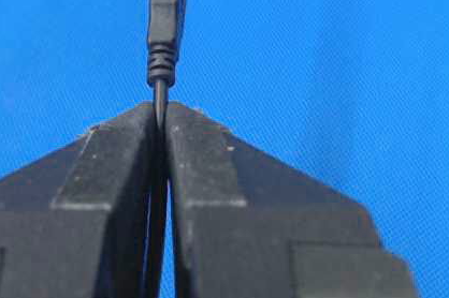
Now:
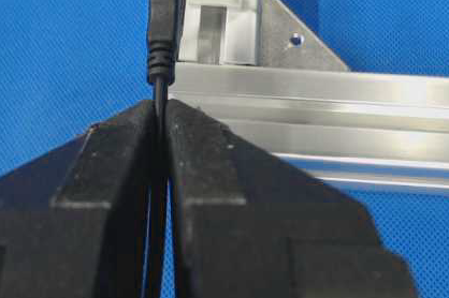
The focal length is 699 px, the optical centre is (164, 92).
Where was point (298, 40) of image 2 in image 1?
out of view
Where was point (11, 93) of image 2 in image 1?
out of view
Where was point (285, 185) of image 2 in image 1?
on the gripper
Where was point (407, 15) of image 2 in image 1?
out of view
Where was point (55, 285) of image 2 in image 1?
on the gripper
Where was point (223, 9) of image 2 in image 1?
out of view
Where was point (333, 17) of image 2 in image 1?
out of view
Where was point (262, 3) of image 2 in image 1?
out of view
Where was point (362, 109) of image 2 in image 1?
out of view
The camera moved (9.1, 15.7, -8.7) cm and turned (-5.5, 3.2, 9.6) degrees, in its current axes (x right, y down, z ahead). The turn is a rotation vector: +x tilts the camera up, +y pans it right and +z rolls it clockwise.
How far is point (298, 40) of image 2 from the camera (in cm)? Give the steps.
Same point in image 1: out of view, so can't triangulate
Depth ≈ 22.6 cm
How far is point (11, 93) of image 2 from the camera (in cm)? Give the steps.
Same point in image 1: out of view, so can't triangulate
Depth ≈ 24.6 cm
